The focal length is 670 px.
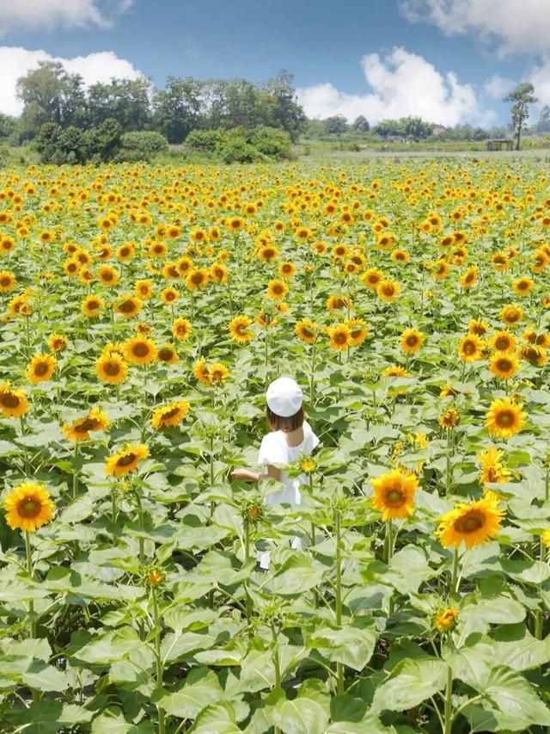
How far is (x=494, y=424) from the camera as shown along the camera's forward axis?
3459 millimetres

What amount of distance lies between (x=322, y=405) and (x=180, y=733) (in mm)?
2976

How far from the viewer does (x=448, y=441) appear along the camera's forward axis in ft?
11.0

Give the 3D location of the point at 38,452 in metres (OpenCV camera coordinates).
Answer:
(-1.43, 0.51, 4.02)

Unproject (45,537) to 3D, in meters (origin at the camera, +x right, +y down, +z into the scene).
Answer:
(-1.01, 0.75, 2.92)

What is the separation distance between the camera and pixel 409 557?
258 cm

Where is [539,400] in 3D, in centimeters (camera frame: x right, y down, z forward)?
(172, 22, 433)

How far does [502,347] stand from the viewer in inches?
190

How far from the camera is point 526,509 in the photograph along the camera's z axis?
252 cm

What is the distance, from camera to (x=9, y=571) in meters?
2.80

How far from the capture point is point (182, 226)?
12.0 metres

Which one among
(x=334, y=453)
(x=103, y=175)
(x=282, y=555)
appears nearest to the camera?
(x=282, y=555)

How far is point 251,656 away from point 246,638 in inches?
9.0

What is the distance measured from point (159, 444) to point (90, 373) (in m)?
1.21

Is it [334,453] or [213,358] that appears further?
[213,358]

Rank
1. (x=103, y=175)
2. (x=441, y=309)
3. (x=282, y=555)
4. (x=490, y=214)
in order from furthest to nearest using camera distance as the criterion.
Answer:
(x=103, y=175)
(x=490, y=214)
(x=441, y=309)
(x=282, y=555)

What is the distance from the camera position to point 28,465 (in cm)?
392

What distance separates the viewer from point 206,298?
7781 millimetres

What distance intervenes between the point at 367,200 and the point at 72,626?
44.0ft

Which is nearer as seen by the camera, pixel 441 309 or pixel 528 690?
pixel 528 690

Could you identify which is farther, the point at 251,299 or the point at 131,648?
the point at 251,299

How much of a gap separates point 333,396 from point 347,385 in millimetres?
525

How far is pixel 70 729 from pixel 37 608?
0.46m
